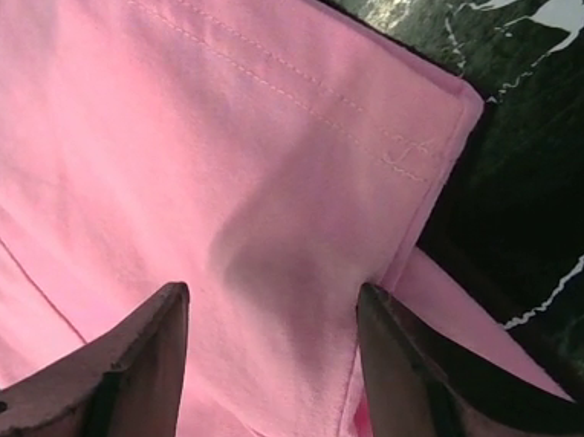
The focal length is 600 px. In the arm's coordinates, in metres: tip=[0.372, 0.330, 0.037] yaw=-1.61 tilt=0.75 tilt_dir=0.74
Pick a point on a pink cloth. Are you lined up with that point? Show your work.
Pink cloth: at (152, 115)
Where the gripper would land, going straight down: (281, 288)
Error right in the picture ≈ -0.041 m
Error up in the picture ≈ 0.040 m
Picture right, in the arm's axes = (cos(yaw), sin(yaw)) = (cos(-1.61), sin(-1.61)) = (-0.039, -0.999)
Picture up, in the arm's axes = (-sin(yaw), cos(yaw)) = (0.999, -0.039)
Move = error right · picture right + error up · picture up = -0.041 · (-0.039, -0.999) + 0.040 · (0.999, -0.039) = (0.042, 0.039) m
Goal = tip + move = (0.372, 0.330) + (0.042, 0.039) = (0.414, 0.369) m
Distance to move = √(0.042² + 0.039²) = 0.057 m
Lined up (within 0.02 m)? 0.057 ≥ 0.02, so no
